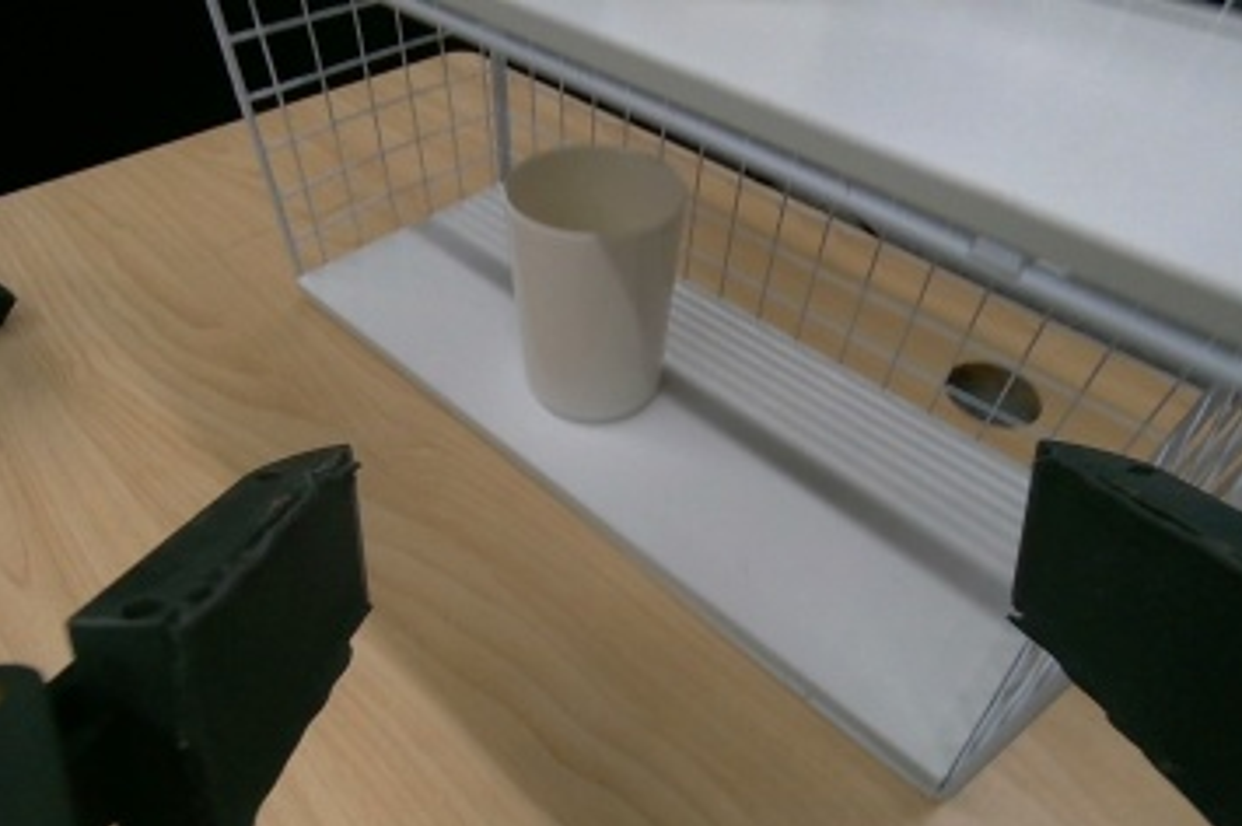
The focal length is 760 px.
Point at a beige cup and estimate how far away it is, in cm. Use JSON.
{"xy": [593, 278], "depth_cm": 28.7}
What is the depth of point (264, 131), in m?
0.57
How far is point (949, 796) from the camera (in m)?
0.25
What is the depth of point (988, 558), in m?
0.30
